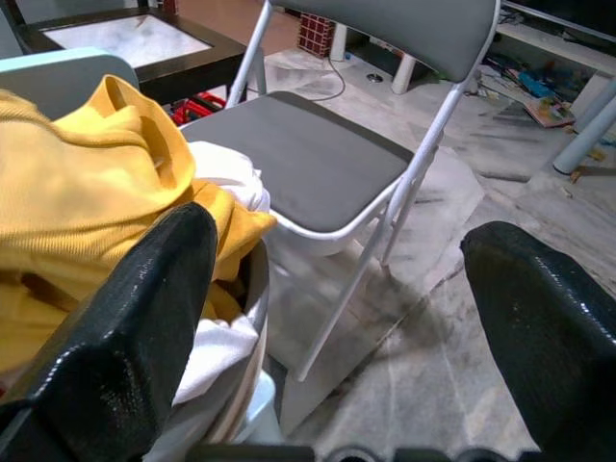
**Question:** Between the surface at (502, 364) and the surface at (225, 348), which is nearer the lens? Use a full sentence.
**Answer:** Of the surface at (502, 364) and the surface at (225, 348), the one nearer the lens is the surface at (502, 364).

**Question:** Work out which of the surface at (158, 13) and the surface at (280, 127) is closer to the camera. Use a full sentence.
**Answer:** Of the surface at (158, 13) and the surface at (280, 127), the lower depth value goes to the surface at (280, 127).

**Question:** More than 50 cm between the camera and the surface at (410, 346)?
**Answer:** yes

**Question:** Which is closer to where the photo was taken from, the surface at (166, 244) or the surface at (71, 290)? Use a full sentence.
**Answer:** Of the surface at (166, 244) and the surface at (71, 290), the camera is closer to the surface at (166, 244).

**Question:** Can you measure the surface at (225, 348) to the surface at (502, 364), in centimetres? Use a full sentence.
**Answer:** The distance separating the surface at (225, 348) and the surface at (502, 364) is roughly 17.0 cm.

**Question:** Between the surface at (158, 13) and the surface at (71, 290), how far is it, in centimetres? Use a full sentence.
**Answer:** The surface at (158, 13) lies at a distance from the surface at (71, 290) of about 108.8 cm.

